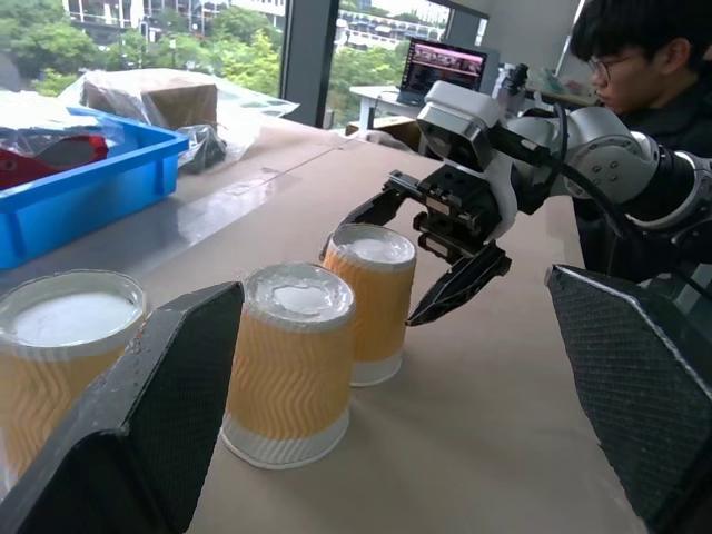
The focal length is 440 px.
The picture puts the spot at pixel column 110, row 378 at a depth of 6.2 centimeters.
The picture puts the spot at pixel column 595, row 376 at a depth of 8.1 centimeters.
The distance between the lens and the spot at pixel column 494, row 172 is 27.4 centimeters.
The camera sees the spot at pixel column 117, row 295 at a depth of 18.7 centimeters.
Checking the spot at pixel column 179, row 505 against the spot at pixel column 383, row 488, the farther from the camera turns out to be the spot at pixel column 383, row 488.
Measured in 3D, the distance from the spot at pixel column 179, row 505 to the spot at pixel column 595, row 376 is 7.5 centimeters.
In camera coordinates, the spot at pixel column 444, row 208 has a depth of 28.1 centimeters.
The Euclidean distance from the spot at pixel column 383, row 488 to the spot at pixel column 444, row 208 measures 16.6 centimeters.
